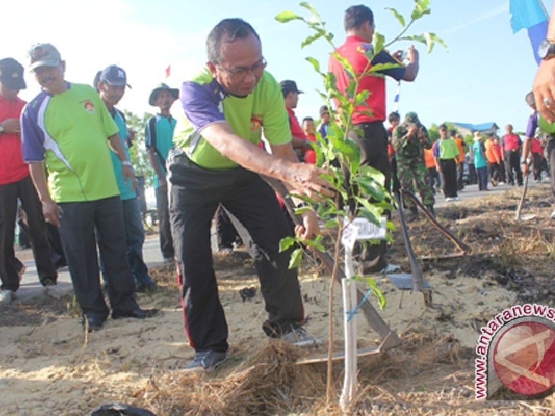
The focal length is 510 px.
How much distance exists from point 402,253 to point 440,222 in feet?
7.90

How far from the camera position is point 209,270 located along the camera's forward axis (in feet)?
9.30

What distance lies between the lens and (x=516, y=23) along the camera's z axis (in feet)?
15.8

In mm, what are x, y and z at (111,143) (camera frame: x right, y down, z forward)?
(-1359, -529, 4205)

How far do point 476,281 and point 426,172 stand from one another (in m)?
4.48

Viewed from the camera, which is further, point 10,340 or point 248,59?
point 10,340

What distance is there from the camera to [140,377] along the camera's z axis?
272 centimetres

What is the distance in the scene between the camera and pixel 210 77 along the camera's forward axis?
8.29 feet

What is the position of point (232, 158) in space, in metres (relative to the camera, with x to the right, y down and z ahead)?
(-0.19, -0.21, 2.15)

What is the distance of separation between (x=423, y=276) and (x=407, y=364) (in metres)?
1.54

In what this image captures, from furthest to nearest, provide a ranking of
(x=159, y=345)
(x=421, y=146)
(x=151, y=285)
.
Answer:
(x=421, y=146), (x=151, y=285), (x=159, y=345)

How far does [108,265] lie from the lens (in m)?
3.86

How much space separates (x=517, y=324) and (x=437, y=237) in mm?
4194

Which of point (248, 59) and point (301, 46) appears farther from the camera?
point (248, 59)

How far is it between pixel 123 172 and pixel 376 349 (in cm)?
292

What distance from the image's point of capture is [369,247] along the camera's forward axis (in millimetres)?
4151

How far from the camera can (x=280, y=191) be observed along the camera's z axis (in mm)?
2562

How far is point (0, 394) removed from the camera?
2588 mm

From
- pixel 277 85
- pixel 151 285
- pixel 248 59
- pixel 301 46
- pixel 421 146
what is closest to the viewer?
pixel 301 46

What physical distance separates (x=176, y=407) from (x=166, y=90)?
4.15m

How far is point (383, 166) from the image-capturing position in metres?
4.07

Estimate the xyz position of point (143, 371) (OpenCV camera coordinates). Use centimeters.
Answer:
(-74, 90, 282)

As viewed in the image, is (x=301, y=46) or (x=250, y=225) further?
(x=250, y=225)
